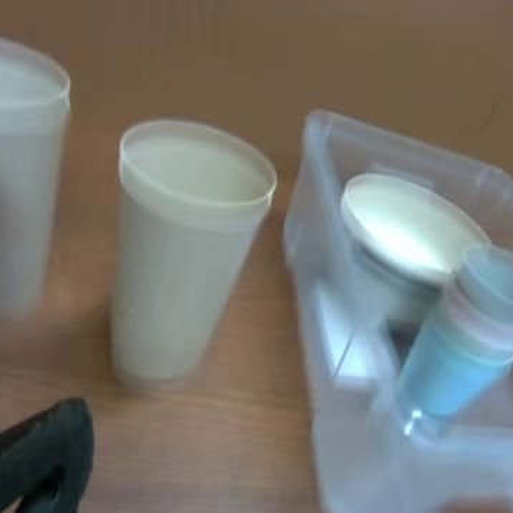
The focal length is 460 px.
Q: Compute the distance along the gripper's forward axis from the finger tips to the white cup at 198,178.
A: The white cup at 198,178: 23.0 cm.
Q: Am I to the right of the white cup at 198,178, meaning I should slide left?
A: Yep.
